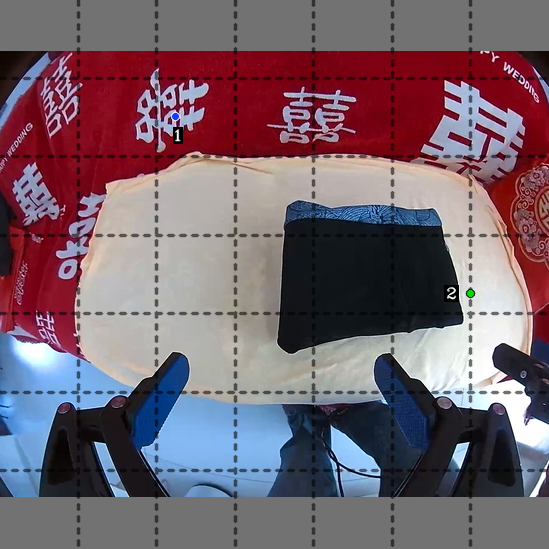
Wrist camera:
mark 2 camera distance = 32 cm.
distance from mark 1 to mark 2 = 72 cm.
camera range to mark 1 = 38 cm.
